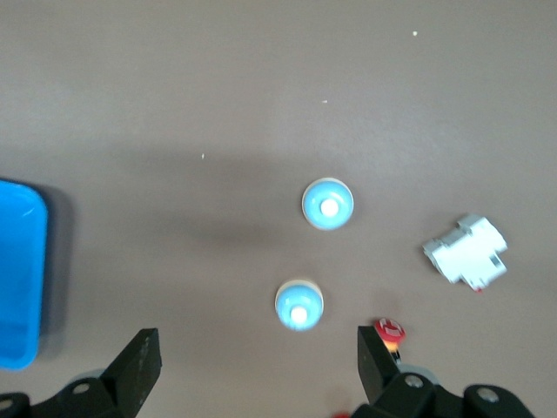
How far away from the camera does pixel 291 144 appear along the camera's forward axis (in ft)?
1.38

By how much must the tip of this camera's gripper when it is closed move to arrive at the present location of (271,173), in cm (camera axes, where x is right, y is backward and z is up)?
(0.0, -26.6, 10.6)

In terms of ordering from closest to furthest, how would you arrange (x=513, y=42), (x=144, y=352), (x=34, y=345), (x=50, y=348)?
(x=144, y=352) → (x=513, y=42) → (x=34, y=345) → (x=50, y=348)

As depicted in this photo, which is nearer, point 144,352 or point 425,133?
point 144,352

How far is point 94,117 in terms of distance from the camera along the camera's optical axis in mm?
435

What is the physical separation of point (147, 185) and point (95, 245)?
4.59 inches

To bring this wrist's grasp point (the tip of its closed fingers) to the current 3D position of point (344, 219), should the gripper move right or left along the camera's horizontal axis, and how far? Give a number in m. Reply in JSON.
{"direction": "right", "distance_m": 0.088}

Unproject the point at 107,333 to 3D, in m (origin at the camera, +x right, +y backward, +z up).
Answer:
(-0.251, -0.484, -0.178)

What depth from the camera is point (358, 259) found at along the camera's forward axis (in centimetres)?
43.9

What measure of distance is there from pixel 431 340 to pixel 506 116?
29.9 centimetres

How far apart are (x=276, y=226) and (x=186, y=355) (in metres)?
0.23

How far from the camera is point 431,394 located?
98mm

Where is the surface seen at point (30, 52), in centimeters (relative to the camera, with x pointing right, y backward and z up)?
(-32.1, -42.7, 20.2)

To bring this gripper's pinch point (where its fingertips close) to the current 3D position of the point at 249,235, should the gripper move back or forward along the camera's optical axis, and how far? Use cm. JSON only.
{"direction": "forward", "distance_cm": 28.1}

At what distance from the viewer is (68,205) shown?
1.498ft

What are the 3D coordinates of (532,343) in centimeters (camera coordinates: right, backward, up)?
(33.0, -43.7, -17.5)

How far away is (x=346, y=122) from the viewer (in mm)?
412

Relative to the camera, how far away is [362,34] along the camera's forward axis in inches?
15.51

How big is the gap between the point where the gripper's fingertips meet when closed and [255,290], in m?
0.30

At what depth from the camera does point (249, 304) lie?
0.46 m

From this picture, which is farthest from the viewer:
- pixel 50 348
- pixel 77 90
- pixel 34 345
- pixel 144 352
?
pixel 50 348

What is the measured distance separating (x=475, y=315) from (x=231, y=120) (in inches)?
15.92

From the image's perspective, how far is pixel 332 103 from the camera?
410 millimetres

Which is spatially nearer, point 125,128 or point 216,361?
point 125,128

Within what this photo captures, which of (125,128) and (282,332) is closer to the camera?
(125,128)

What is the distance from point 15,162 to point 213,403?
43.7 cm

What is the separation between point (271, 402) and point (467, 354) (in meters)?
0.28
